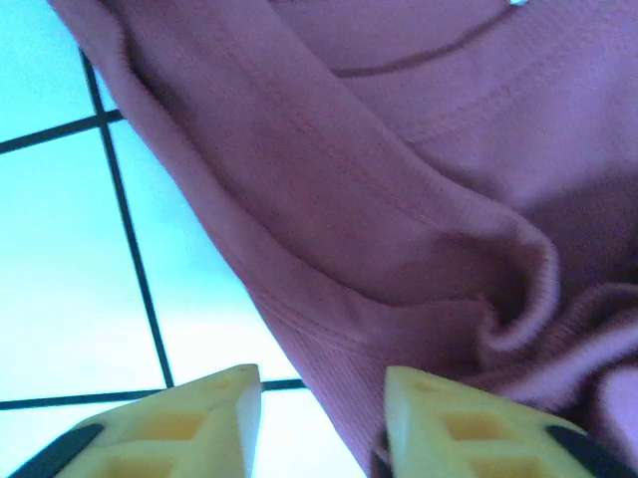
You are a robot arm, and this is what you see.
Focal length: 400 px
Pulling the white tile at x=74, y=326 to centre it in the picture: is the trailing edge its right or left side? left
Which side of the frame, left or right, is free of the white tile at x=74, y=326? right
